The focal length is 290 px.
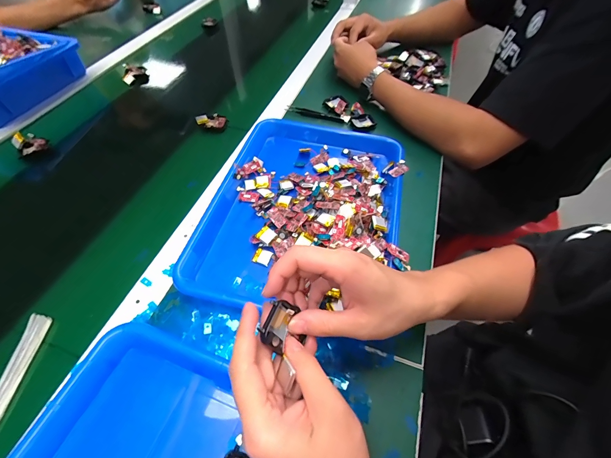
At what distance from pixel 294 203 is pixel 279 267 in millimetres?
195

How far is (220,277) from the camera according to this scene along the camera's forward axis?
353 millimetres

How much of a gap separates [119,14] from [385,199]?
1200 millimetres

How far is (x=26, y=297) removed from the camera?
0.532m

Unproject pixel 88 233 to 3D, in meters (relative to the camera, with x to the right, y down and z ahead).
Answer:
(-0.464, 0.009, 0.622)

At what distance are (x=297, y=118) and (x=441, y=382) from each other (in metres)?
0.499

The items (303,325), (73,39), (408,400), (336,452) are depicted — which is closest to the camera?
(336,452)

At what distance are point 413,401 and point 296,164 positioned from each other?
13.83 inches

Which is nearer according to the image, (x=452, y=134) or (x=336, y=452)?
(x=336, y=452)

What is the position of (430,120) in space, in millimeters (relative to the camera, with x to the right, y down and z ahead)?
(212, -184, 492)

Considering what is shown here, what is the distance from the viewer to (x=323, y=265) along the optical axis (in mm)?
229

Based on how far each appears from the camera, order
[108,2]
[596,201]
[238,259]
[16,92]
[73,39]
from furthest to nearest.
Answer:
[596,201] > [108,2] > [73,39] > [16,92] > [238,259]

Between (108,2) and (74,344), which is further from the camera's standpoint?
(108,2)

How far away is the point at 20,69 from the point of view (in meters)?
0.522

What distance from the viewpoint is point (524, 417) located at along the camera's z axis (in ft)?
1.069

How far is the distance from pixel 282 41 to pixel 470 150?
0.860 m

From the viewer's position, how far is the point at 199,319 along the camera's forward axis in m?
0.327

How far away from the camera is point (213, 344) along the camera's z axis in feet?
1.024

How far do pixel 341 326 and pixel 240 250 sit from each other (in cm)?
19.5

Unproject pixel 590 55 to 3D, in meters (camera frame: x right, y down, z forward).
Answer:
(0.358, -0.217, 0.365)

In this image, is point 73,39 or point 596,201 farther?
point 596,201

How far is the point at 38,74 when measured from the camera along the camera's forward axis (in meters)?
0.547

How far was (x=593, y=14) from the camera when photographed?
1.181 ft
